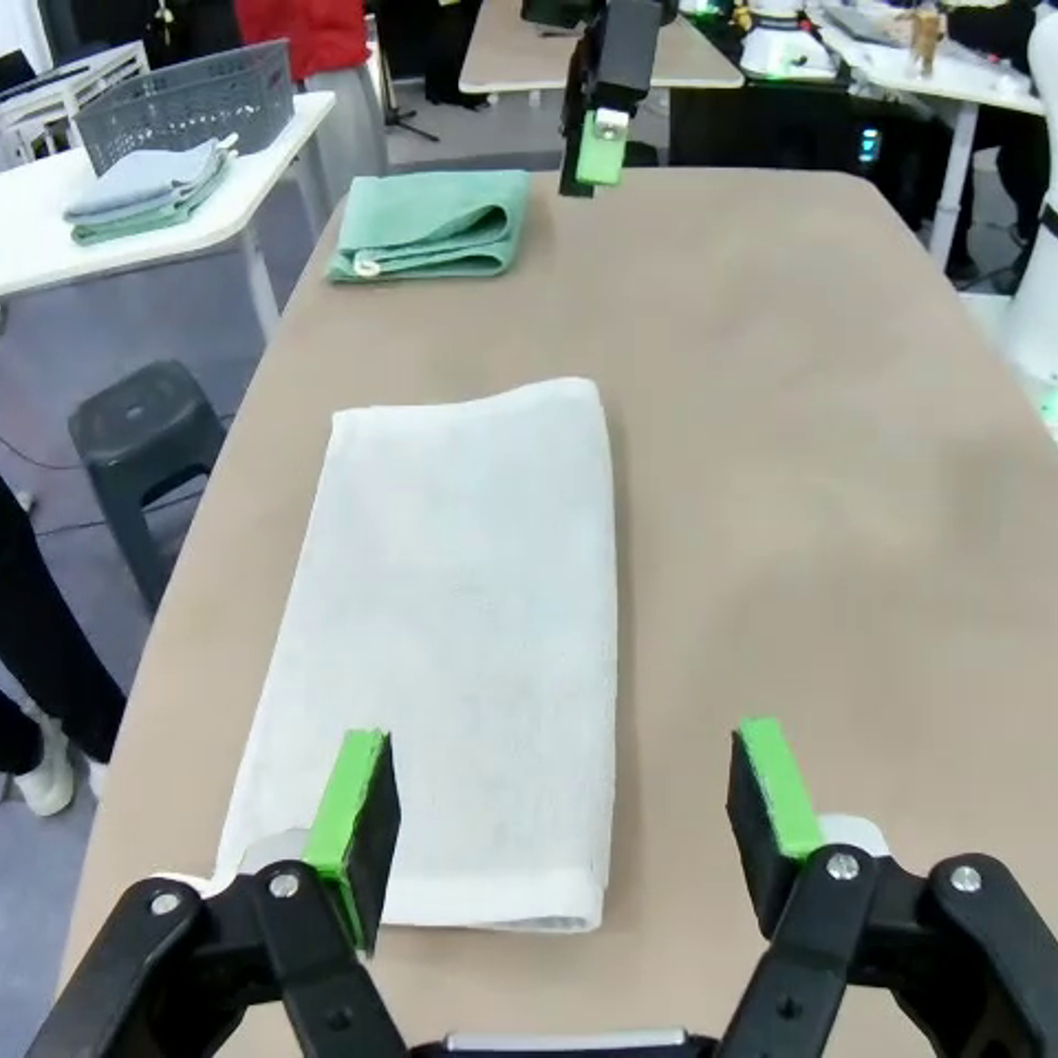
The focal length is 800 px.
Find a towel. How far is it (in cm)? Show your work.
Location: (444, 631)
Endpoints: (276, 638), (615, 660)
Span in pixels = sqrt((615 - 276)**2 + (660 - 638)**2) = 340 px
Real span ~ 18.4 cm
Depth = focal length * real span / span in pixels = 800 * 18.4 / 340 = 43.3 cm
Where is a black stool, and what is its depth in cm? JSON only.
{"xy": [148, 430], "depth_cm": 130.4}
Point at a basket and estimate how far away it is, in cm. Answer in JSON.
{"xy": [192, 104], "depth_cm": 90.7}
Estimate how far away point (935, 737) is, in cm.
35.9
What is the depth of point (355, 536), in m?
0.468
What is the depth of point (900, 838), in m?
0.326
